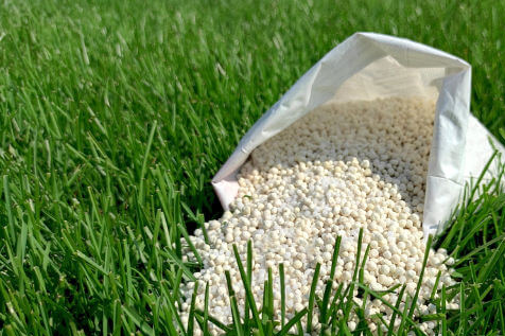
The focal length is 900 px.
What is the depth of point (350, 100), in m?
0.473
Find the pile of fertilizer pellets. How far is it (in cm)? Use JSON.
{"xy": [323, 209], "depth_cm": 39.9}
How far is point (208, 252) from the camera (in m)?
0.388
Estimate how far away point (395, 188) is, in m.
0.412
